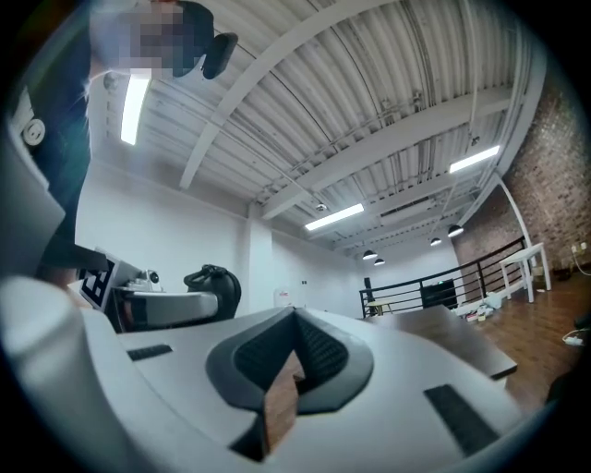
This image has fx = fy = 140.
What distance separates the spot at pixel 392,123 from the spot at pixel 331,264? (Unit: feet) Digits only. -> 15.2
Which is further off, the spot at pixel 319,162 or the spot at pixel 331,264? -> spot at pixel 331,264
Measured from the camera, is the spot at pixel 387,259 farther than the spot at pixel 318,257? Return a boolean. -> True
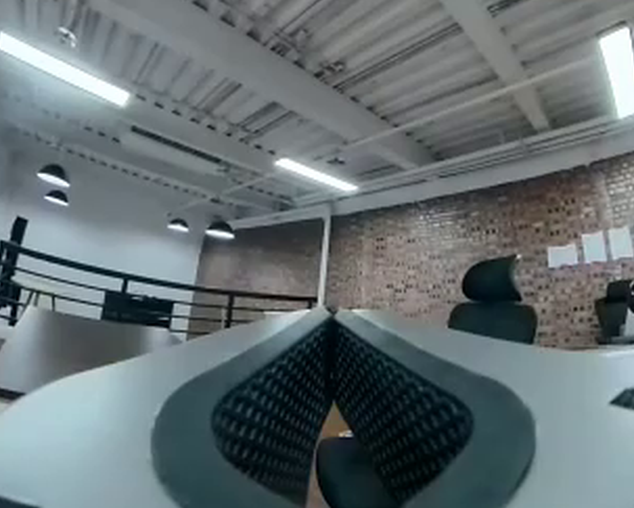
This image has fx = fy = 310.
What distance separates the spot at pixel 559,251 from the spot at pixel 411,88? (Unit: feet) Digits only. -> 8.1
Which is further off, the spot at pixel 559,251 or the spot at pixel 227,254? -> spot at pixel 227,254
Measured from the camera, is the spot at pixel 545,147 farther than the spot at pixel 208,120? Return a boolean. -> False
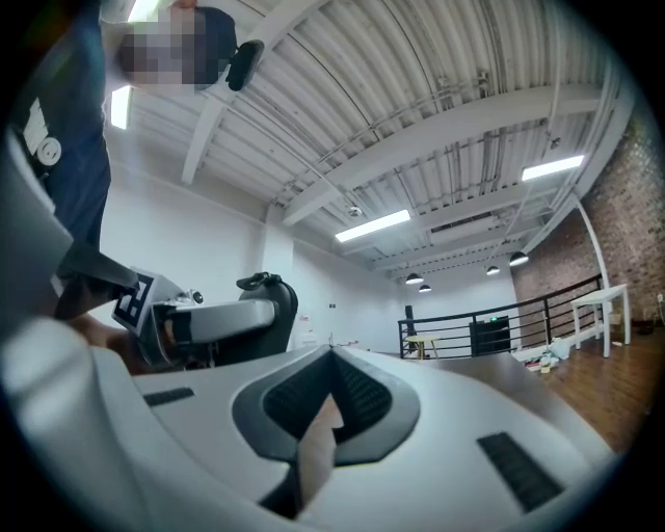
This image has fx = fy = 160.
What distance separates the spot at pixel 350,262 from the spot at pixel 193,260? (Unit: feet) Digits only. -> 12.1
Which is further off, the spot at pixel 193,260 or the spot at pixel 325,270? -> spot at pixel 325,270
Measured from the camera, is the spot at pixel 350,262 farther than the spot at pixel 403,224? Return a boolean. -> True
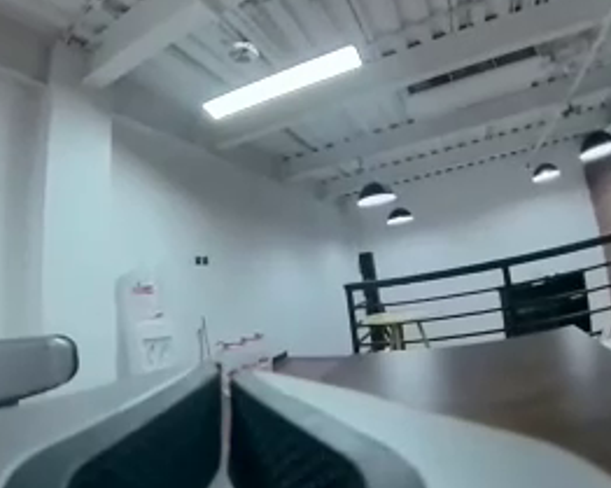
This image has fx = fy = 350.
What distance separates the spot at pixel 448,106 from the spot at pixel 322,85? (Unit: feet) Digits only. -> 4.9
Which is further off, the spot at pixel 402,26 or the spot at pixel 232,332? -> spot at pixel 232,332
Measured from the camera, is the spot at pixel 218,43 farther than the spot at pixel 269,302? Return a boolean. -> False
